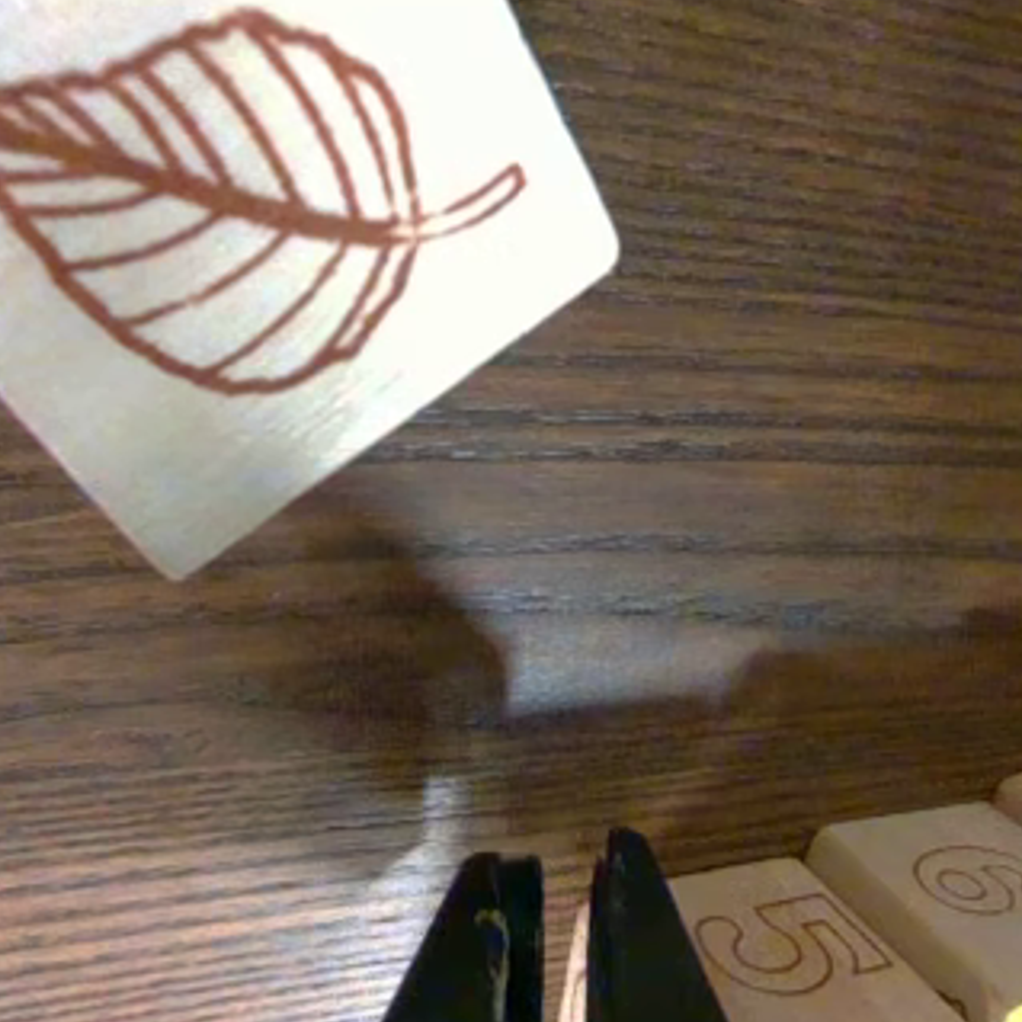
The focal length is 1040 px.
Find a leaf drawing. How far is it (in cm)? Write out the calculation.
Pixel: (193, 174)
Edges: (62, 291), (303, 30)
Size in the image = sqrt((303 - 62)^2 + (291 - 30)^2) = 355 px
True size ≈ 1.6 cm
Distance = focal length * true size / size in the image = 1040 * 1.6 / 355 = 4.7 cm
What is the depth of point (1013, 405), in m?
0.116
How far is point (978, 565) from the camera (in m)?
0.123
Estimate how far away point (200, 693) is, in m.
0.090
